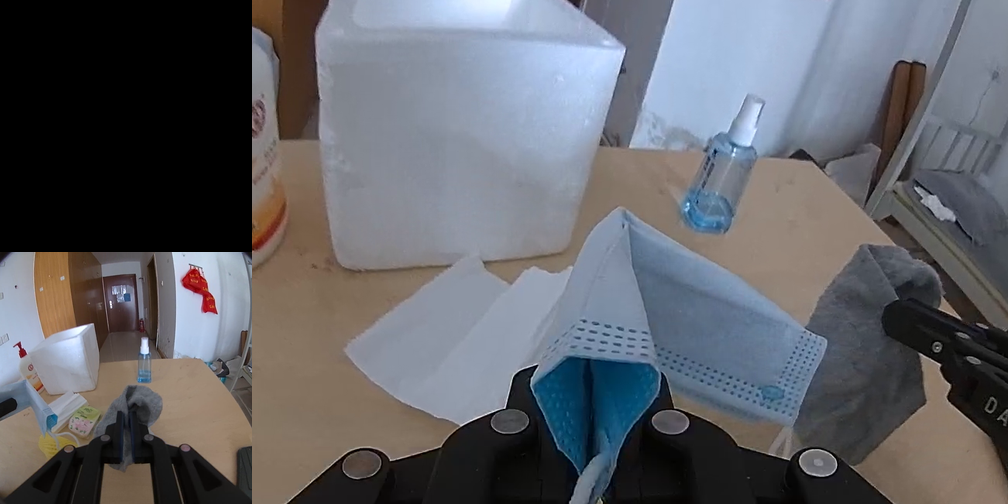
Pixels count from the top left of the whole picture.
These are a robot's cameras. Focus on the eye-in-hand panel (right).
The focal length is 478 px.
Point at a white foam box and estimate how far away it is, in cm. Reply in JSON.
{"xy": [460, 131], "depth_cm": 25.5}
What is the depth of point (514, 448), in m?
0.074
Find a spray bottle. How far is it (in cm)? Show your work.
Location: (723, 170)
Edges: (705, 154), (750, 175)
Size in the image = sqrt((750 - 705)**2 + (175 - 154)**2) = 50 px
Real size ~ 4.3 cm
Distance = focal length * real size / size in the image = 478 * 4.3 / 50 = 41.1 cm
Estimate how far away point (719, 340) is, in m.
0.138
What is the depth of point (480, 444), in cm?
7.3
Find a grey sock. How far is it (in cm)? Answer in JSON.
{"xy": [870, 355], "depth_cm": 19.4}
